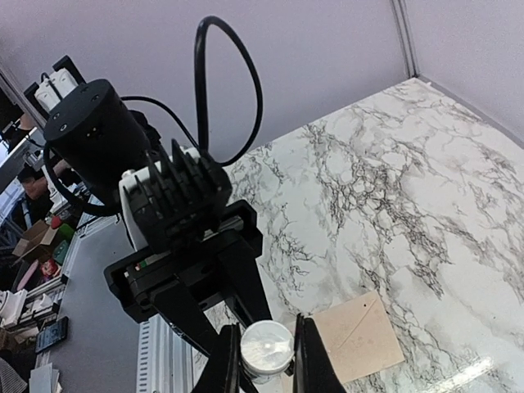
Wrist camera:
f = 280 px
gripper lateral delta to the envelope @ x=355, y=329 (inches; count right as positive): 5.3
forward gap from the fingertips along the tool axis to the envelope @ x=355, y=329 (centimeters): 15.8
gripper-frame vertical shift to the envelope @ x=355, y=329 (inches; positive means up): -8.6
